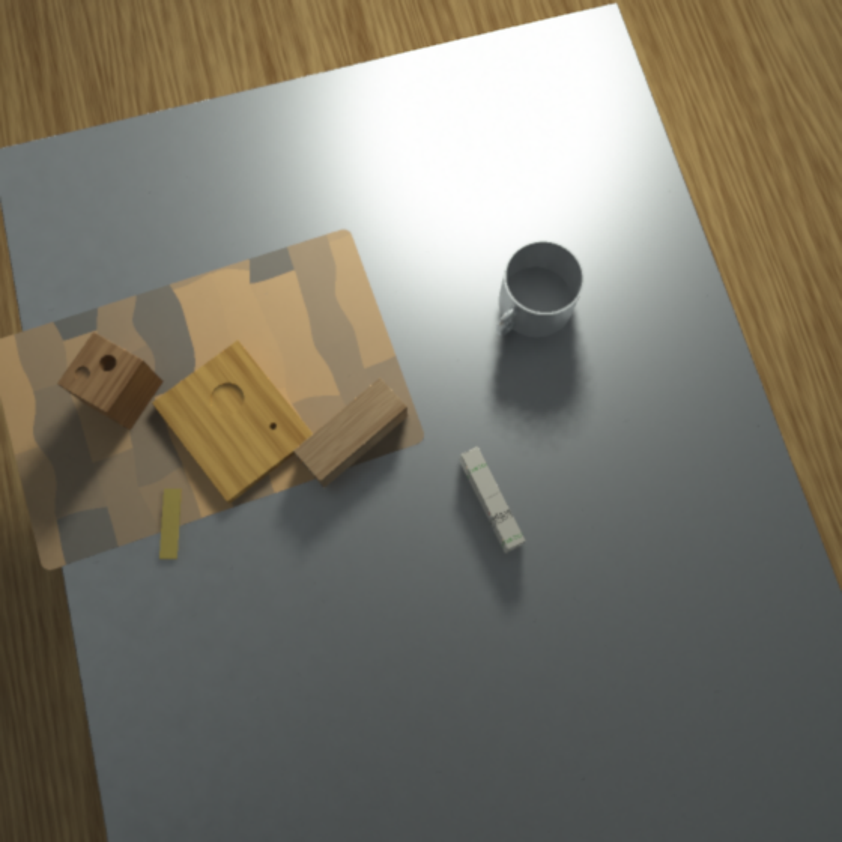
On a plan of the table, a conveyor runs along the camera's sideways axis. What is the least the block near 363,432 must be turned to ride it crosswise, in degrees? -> 49
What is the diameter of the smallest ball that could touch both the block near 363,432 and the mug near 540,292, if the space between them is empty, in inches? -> 5
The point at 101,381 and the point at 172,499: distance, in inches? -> 6
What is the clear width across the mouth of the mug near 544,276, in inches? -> 3
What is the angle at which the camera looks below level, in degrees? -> 76
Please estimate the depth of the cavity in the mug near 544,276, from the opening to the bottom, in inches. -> 3
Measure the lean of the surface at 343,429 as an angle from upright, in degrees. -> 90
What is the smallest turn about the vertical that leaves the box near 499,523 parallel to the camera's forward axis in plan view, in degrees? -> 25
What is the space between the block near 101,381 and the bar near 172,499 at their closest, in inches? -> 3
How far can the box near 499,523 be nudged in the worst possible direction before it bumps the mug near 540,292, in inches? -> 5
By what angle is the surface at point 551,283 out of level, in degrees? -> 0
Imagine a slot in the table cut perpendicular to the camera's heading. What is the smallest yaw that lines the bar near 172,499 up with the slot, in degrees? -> 90
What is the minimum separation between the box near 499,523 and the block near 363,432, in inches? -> 3
